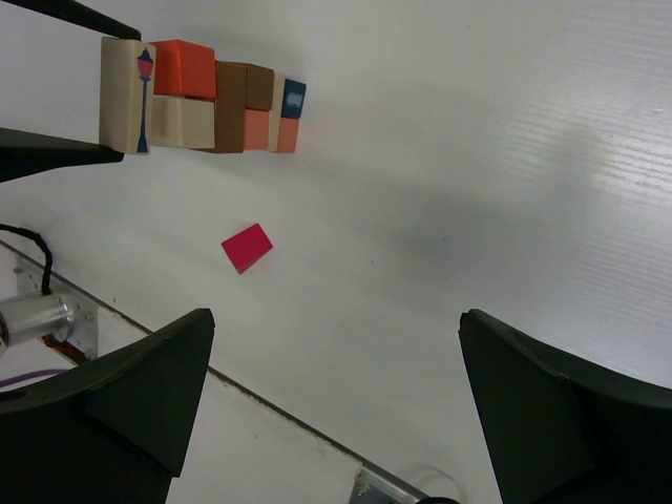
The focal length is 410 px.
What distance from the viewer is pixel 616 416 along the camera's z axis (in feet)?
0.215

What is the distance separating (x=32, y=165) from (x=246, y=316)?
0.883 feet

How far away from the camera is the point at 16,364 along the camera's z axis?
0.729m

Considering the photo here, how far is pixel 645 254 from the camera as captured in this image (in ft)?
0.866

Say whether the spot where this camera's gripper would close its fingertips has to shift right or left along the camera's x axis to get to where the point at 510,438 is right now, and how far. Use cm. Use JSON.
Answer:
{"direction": "right", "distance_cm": 4.6}

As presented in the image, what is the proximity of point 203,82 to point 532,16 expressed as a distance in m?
0.216

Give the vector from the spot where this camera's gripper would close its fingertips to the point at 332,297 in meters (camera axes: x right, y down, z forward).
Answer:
(-0.008, 0.016, 0.236)

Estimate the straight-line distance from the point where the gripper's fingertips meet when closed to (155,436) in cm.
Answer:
6.8

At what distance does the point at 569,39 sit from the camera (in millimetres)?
259

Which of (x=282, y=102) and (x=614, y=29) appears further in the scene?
(x=282, y=102)

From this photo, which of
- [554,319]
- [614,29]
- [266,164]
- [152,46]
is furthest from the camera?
[266,164]

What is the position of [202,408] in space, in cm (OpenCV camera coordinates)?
(-17.3, 18.5, 50.2)

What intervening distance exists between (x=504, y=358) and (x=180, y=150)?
0.416m

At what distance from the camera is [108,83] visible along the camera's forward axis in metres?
0.225

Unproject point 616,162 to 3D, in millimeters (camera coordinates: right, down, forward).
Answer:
(175, -61, 261)

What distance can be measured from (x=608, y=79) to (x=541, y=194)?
7.9 centimetres

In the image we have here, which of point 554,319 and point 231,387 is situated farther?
point 231,387

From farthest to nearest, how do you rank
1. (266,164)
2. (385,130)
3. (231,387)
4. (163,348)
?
1. (231,387)
2. (266,164)
3. (385,130)
4. (163,348)

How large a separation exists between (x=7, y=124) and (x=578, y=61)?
70.7 cm

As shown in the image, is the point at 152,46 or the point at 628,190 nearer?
the point at 152,46

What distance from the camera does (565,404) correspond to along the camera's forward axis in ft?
0.263

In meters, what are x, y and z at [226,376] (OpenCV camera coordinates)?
(-0.136, 0.138, 0.476)

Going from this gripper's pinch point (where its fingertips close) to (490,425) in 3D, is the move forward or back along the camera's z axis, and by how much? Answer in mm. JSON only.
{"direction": "back", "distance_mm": 29}

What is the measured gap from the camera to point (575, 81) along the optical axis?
26.2 cm

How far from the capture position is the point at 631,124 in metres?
0.254

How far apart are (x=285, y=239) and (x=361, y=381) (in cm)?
15.3

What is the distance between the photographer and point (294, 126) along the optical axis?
358mm
